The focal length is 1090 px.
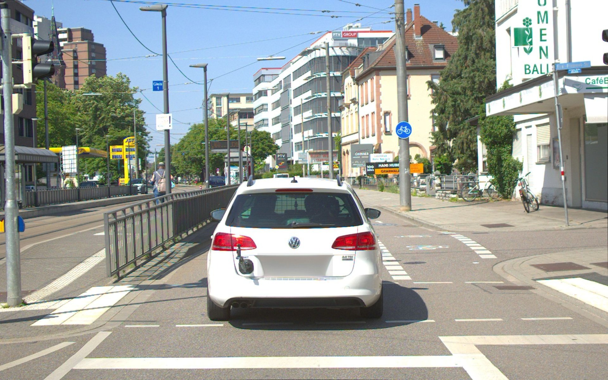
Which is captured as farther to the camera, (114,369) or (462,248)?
(462,248)

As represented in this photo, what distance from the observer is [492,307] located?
1193 cm

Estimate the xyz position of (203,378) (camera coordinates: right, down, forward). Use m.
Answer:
(-0.72, 1.40, 7.94)

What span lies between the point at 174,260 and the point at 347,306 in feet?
28.4

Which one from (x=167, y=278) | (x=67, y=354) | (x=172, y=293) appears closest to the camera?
(x=67, y=354)

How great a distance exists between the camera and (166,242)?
61.8 feet

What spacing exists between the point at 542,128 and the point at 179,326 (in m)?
29.6

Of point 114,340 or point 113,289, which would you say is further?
point 113,289

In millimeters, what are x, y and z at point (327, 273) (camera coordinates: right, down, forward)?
(233, 785, 9796)

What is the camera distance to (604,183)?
31.0m

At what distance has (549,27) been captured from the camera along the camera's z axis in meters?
34.1

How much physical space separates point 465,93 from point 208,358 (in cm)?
5599

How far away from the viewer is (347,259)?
9734 mm

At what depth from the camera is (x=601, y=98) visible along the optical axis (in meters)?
25.9

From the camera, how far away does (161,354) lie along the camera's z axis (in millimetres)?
9230

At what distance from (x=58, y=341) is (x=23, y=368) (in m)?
1.27

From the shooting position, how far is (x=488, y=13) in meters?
64.0

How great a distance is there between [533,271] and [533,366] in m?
7.71

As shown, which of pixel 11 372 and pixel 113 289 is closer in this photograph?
pixel 11 372

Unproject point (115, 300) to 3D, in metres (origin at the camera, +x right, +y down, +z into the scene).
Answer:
(-2.24, 1.36, 13.03)

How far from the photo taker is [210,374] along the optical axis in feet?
26.7

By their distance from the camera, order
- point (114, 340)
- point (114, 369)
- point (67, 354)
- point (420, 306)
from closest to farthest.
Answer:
point (114, 369) < point (67, 354) < point (114, 340) < point (420, 306)

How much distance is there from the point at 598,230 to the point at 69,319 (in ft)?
50.8
